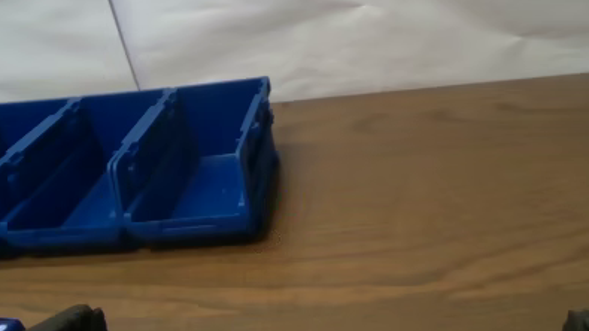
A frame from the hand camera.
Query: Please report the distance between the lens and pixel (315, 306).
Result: Approximately 327 mm
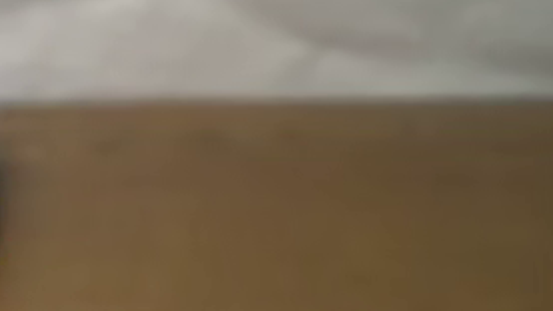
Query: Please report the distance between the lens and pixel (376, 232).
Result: Approximately 473 mm
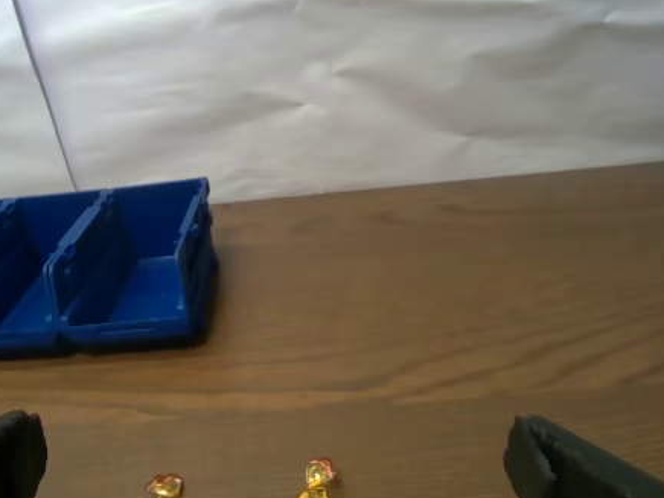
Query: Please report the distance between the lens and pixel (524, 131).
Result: Approximately 600 mm
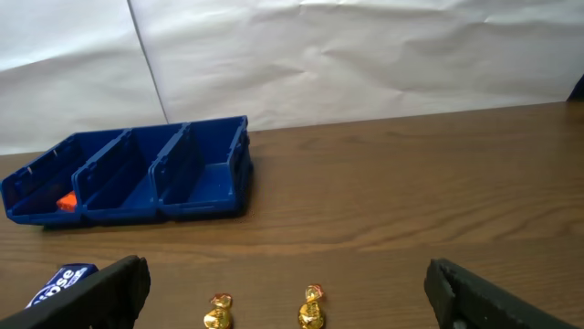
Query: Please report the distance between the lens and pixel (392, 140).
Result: Approximately 525 mm
